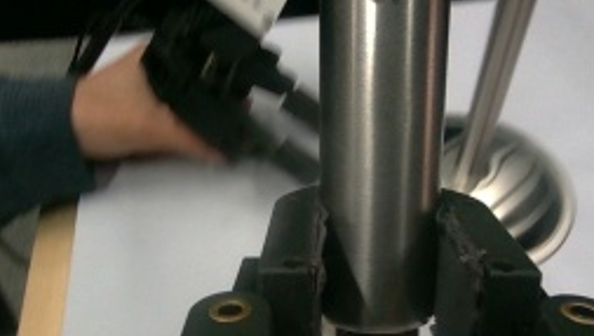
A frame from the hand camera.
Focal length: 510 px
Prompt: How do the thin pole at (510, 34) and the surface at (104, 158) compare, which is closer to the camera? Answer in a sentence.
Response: Looking at the thin pole at (510, 34) and the surface at (104, 158), the camera sits closer to the thin pole at (510, 34).

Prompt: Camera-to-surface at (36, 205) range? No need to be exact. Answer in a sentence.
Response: From the lens, the surface at (36, 205) is about 365 mm away.

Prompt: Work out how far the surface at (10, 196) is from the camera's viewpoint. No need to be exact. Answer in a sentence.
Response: Relative to the camera, the surface at (10, 196) sits at a depth of 355 mm.

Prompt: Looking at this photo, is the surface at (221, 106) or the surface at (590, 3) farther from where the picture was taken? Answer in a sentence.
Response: Comparing the surface at (221, 106) with the surface at (590, 3), the object at greater depth is the surface at (590, 3).

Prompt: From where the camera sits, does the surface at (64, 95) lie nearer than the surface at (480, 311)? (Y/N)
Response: N

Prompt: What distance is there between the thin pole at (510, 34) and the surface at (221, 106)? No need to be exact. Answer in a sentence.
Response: The distance from the thin pole at (510, 34) to the surface at (221, 106) is 165 mm.

